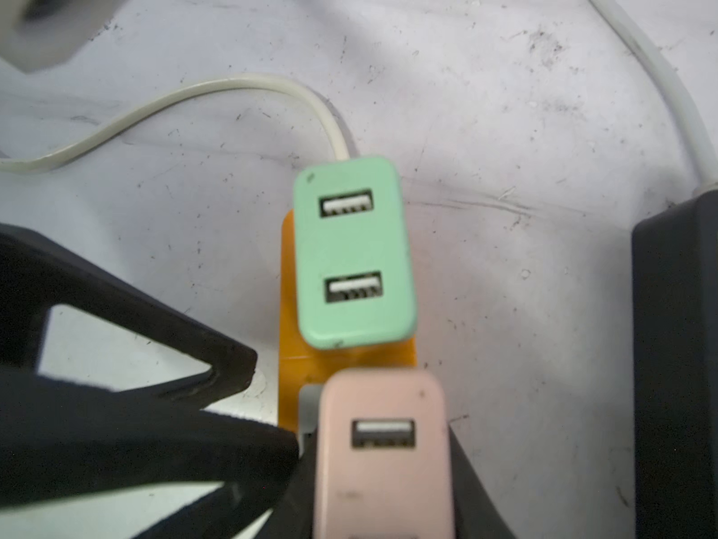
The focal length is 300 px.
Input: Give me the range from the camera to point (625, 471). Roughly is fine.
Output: 11 cm.
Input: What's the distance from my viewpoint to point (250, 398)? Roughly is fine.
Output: 14 cm.
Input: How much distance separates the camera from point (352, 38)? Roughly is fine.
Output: 17 cm.
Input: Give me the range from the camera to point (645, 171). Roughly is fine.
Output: 13 cm.
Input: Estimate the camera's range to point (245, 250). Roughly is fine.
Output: 16 cm.
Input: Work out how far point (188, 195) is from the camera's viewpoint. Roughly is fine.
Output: 17 cm.
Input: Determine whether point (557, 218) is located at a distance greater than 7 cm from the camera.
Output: Yes.
